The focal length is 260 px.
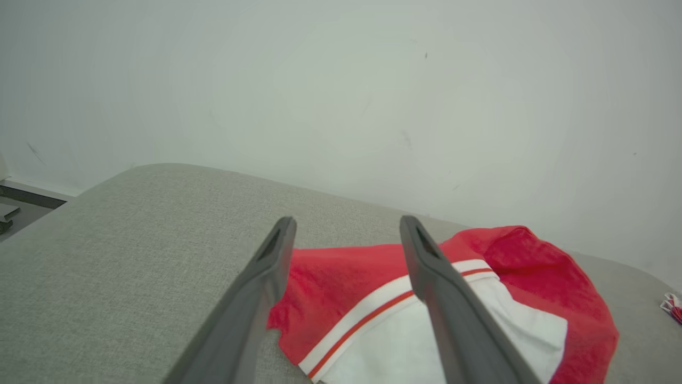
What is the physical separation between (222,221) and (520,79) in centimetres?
59.6

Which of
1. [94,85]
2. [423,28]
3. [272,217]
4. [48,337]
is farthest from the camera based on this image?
[94,85]

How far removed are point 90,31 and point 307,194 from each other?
55.4cm

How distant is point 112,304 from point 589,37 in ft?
2.636

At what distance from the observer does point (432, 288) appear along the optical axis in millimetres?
73

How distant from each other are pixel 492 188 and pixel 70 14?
0.965 metres

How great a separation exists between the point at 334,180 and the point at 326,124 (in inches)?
5.29

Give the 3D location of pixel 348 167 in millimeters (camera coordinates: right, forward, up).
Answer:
(23, 608, 41)

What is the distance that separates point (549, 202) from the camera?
63.7 centimetres

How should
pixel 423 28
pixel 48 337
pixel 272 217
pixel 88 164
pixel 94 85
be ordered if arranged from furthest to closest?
pixel 88 164
pixel 94 85
pixel 423 28
pixel 272 217
pixel 48 337

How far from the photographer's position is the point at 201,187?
35.6cm

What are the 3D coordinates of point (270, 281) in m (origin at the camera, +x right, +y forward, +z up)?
(-0.020, 0.078, -0.028)

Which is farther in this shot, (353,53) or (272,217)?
(353,53)

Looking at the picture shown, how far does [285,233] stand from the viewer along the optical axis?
9.3 centimetres

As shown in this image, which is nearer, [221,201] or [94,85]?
[221,201]

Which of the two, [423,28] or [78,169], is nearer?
[423,28]

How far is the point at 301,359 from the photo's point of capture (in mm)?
177

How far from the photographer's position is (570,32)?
18.66 inches

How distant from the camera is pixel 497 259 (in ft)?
0.723

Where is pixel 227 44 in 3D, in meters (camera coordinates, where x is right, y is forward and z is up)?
(-0.214, 0.500, 0.272)

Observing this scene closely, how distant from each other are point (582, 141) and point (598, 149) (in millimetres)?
53

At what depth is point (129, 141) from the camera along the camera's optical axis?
59.7 centimetres

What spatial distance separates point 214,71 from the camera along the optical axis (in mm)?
523
